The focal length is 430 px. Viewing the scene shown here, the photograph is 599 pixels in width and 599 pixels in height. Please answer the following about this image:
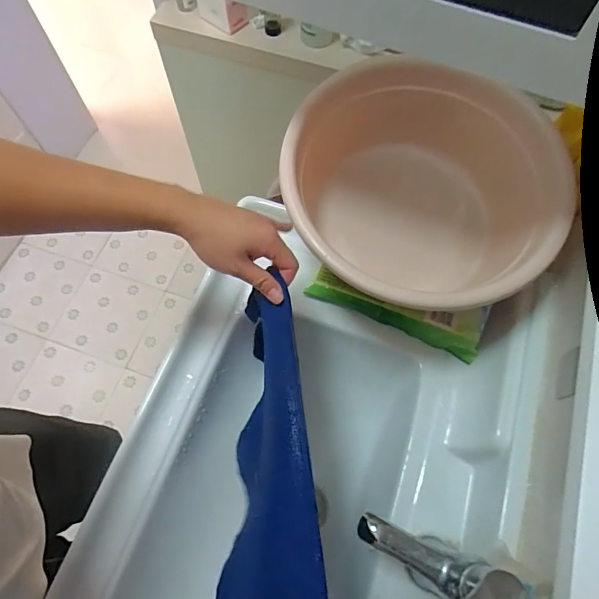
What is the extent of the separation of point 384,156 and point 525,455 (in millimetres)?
458

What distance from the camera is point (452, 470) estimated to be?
56.4 cm

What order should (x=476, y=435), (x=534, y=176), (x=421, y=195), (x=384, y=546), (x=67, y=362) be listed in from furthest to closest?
(x=67, y=362) → (x=421, y=195) → (x=534, y=176) → (x=476, y=435) → (x=384, y=546)

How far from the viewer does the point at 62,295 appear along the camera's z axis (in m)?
1.49

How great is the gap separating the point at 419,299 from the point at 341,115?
30.1cm

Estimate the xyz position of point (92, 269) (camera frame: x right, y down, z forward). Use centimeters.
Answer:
(-74.3, -10.8, 154.0)

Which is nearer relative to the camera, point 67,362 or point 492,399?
point 492,399

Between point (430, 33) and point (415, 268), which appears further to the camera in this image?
point (415, 268)

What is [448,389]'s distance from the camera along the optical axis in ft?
1.96

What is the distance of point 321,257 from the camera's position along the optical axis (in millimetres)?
490

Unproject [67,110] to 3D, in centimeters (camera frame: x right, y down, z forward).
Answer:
(-80.2, -65.4, 148.6)

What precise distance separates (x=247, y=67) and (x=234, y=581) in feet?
2.79

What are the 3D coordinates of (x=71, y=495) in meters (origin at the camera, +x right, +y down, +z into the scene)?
(-0.369, 0.318, 0.696)

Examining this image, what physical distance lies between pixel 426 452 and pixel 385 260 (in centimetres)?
29.9

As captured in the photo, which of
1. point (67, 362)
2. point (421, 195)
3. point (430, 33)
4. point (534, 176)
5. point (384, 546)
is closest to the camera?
point (430, 33)

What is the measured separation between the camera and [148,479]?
551mm

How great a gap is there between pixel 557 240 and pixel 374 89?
0.31m

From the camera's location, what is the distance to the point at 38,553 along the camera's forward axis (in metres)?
0.49

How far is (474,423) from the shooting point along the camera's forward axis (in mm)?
562

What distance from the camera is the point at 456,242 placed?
0.69m

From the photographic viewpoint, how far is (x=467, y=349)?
0.60 metres

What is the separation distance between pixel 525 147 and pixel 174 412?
61.1cm
